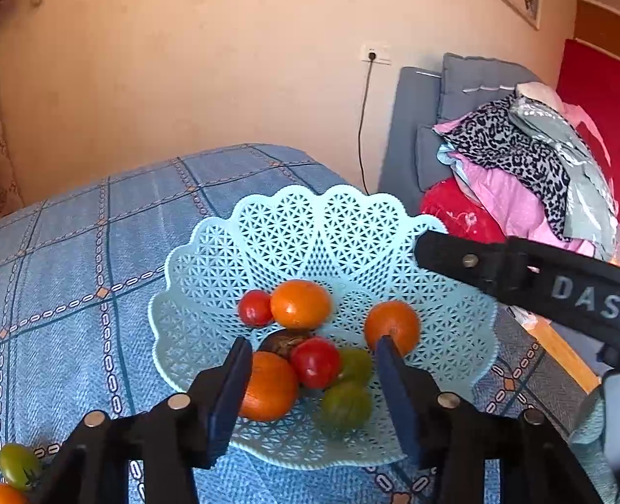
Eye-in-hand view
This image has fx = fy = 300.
How far back from the lens is the surface at (370, 406)? Report lengths in centimetres. -> Its depth is about 14.4 centimetres.
What's the as-the-crow-flies distance from the surface at (504, 386) to the surface at (393, 48)? Report lengths in centimetres. -> Just about 149.6 centimetres.
How far does the camera sit from the surface at (511, 222)? Report lengths in centimetres. -> Maybe 103.2 centimetres.
Along the viewing direction, how far away is the surface at (393, 48)? Report lengths in centimetres. -> Looks like 117.3 centimetres.
What's the spatial distance between the surface at (370, 406) and the surface at (496, 332)? Report lengths in centimetres. -> Close to 15.3 centimetres.
At what distance from the camera does the surface at (396, 103) appear? Report lengths in centimetres. -> Approximately 136.2 centimetres.
Estimate how far the surface at (511, 222) lies from the surface at (396, 103) in the physical scene. Report lengths in centimetres. -> Around 81.3 centimetres, point to point.
